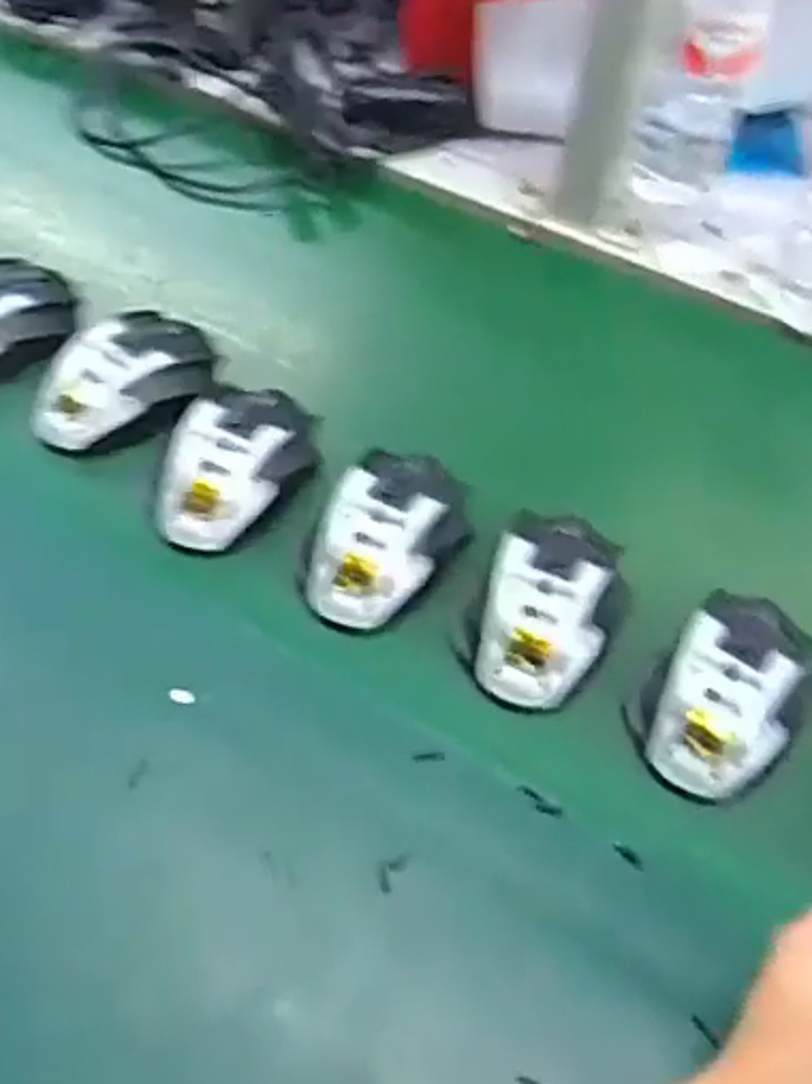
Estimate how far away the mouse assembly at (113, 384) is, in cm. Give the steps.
Edge pixels: (33, 435), (202, 332)
Real size: about 11.6 cm
Size in pixels = sqrt((202 - 33)^2 + (435 - 332)^2) = 198 px
Focal length: about 1190 px
Distance from the camera = focal length * real size / size in pixels = 1190 * 11.6 / 198 = 69.7 cm
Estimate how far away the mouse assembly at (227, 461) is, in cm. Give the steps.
Edge pixels: (225, 387), (225, 553)
Real size: about 9.1 cm
Size in pixels = 553 - 387 = 166 px
Distance from the camera = focal length * real size / size in pixels = 1190 * 9.1 / 166 = 65.2 cm
